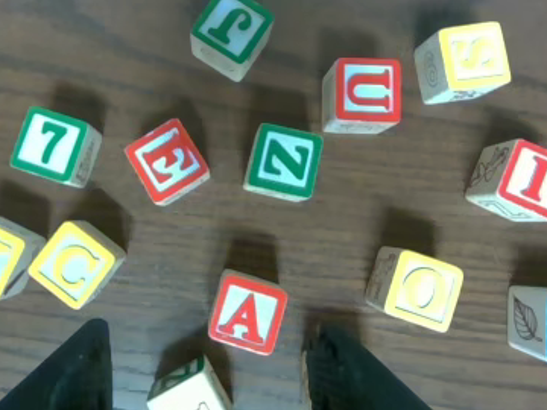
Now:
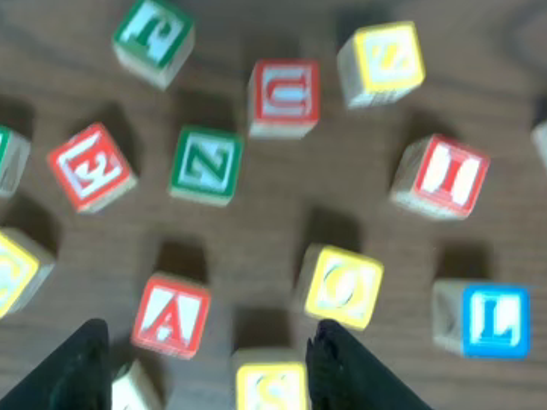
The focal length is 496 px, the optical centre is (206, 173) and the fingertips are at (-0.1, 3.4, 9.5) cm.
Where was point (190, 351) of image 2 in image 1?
[267, 348]
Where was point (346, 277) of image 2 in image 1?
[426, 280]
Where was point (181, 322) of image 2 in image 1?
[257, 319]
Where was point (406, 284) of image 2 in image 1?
[481, 289]
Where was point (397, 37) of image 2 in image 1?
[483, 36]
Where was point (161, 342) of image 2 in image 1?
[238, 338]
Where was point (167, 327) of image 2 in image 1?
[244, 323]
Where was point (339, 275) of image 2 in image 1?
[419, 278]
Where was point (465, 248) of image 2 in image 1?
[544, 253]
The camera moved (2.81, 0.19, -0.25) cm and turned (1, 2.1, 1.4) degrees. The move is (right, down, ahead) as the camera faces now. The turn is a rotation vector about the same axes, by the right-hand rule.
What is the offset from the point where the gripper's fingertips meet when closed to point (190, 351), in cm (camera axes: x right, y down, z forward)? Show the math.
Same point in image 1: (267, 348)
Lens distortion: small
Corrected for the turn = (267, 348) rotated by (-1, -2.1, -1.4) degrees = (253, 356)
Shift in x = 253 - 190 = 63 px
Pixels from centre = 253 - 206 = 47 px
Depth = (focal length · move right - pixels from centre · move ahead) / shift = (496 · 2.81 - 47 · (-0.25)) / 63 = (1393.76 - (-11.75)) / 63 = 1405.51 / 63 = 22.3 cm
Right of the camera = (x - centre x) · depth / focal length = (190 - 206) · 22.3 / 496 = -0.7 cm
Down from the camera = (y - centre y) · depth / focal length = (351 - 173) · 22.3 / 496 = 8.0 cm
Offset = (right, down, depth) - fingertips = (-0.7, 8.0, 22.3) - (-0.1, 3.4, 9.5) = (-0.6, 4.6, 12.8) cm
Between the fingers? no
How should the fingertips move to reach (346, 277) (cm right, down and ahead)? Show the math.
Same point in image 1: (426, 280)
Lens distortion: small
Corrected for the turn = (426, 280) rotated by (-1, -2.1, -1.4) degrees = (408, 282)
Shift in x = 408 - 346 = 62 px
Pixels from centre = 408 - 206 = 202 px
Depth = (focal length · move right - pixels from centre · move ahead) / shift = (496 · 2.81 - 202 · (-0.25)) / 62 = (1393.76 - (-50.5)) / 62 = 1444.26 / 62 = 23.3 cm
Right of the camera = (x - centre x) · depth / focal length = (346 - 206) · 23.3 / 496 = 6.6 cm
Down from the camera = (y - centre y) · depth / focal length = (277 - 173) · 23.3 / 496 = 4.9 cm
Offset = (right, down, depth) - fingertips = (6.6, 4.9, 23.3) - (-0.1, 3.4, 9.5) = (6.7, 1.5, 13.8) cm
Between the fingers? no
